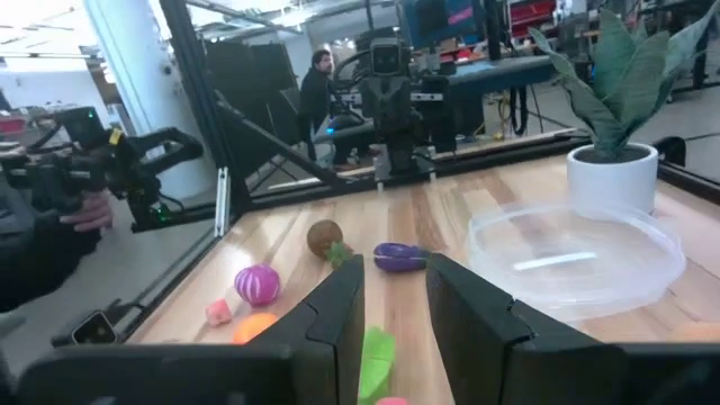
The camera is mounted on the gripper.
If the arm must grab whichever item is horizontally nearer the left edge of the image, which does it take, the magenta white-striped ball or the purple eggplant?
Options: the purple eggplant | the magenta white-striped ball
the magenta white-striped ball

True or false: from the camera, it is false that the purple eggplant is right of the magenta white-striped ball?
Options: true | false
false

